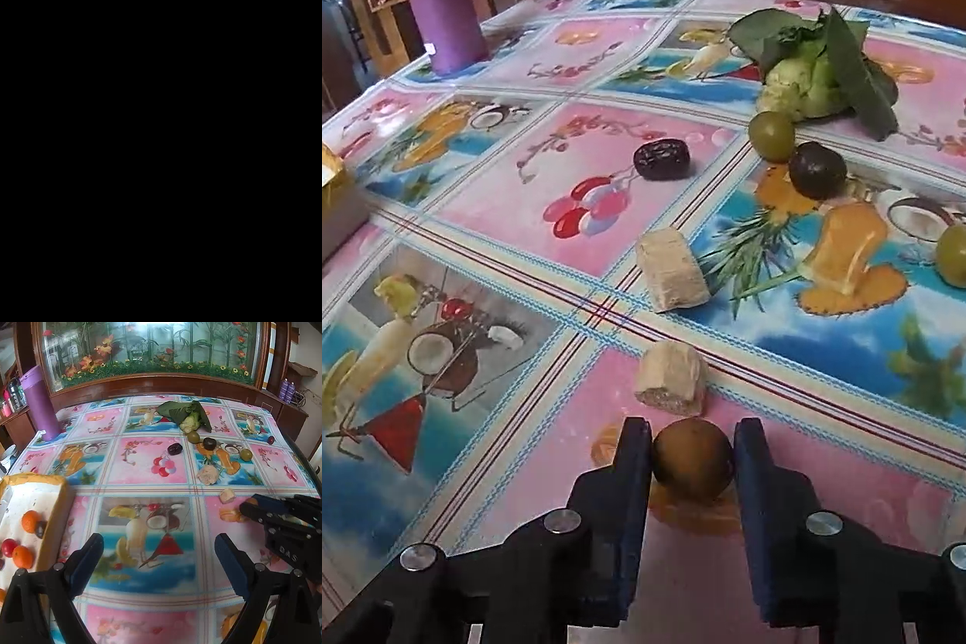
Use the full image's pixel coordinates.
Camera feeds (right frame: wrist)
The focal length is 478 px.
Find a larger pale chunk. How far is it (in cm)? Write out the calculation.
Location: (672, 268)
Endpoints: (655, 229), (684, 308)
Size in the image = sqrt((684 - 655)^2 + (308 - 229)^2) = 84 px
Actual size ≈ 2.9 cm
Distance = focal length * actual size / size in the image = 478 * 2.9 / 84 = 16.5 cm
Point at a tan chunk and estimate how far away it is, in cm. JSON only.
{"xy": [669, 377], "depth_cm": 13.2}
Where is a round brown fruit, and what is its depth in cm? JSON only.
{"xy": [693, 458], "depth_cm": 11.1}
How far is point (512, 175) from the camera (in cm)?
24.8
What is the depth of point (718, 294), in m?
0.177
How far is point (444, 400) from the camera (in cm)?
15.8
